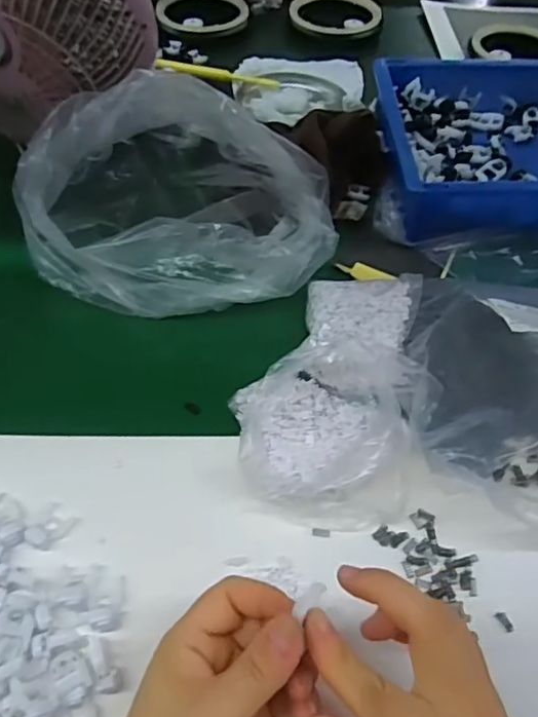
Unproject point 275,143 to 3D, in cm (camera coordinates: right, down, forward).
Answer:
(0.6, -18.1, 48.6)

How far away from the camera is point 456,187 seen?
50.5 cm

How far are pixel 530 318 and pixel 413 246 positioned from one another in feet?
0.554

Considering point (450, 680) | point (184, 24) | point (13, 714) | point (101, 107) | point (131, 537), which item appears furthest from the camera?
point (184, 24)

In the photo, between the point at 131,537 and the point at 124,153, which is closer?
the point at 131,537

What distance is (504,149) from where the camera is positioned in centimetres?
60.6

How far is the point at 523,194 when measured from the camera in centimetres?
51.8

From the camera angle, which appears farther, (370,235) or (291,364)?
(370,235)

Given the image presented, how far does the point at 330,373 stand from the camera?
442 millimetres

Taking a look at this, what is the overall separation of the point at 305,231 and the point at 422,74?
28.0 centimetres

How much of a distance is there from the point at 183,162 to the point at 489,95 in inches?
13.67

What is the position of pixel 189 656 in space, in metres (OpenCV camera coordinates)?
(-0.036, 0.137, 0.260)

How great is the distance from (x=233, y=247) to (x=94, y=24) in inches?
8.97

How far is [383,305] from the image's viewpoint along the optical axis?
448mm

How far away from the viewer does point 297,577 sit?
1.154ft

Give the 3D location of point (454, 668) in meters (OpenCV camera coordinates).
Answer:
(0.075, 0.126, 0.233)

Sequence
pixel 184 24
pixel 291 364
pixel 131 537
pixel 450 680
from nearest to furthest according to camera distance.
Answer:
pixel 450 680, pixel 131 537, pixel 291 364, pixel 184 24

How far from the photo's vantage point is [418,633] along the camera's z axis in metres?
0.241

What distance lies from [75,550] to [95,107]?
1.110 ft

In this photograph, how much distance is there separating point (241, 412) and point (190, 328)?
11.4 cm

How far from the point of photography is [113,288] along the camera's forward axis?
475 mm

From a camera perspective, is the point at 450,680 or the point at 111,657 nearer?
the point at 450,680

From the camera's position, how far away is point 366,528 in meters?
0.371
